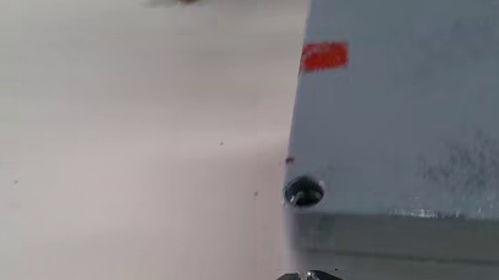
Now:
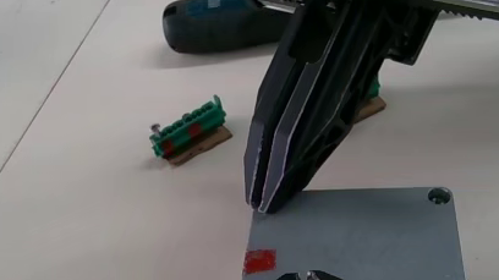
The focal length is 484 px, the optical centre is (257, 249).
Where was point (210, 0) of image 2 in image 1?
out of view
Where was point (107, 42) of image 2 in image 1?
out of view
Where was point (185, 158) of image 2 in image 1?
out of view
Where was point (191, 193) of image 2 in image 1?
[209, 33]
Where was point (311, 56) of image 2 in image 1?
out of view
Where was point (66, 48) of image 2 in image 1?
out of view
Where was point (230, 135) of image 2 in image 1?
out of view
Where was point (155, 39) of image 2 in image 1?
out of view
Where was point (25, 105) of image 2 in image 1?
out of view
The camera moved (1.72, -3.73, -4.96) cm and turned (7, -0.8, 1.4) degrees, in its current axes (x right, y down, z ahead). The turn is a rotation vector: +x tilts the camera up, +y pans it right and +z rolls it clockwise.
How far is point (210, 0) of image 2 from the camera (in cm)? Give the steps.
Same point in image 1: out of view, so can't triangulate
Estimated depth ~ 32.0 cm
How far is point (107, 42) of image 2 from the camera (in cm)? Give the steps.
Same point in image 1: out of view, so can't triangulate
Estimated depth ~ 38.1 cm
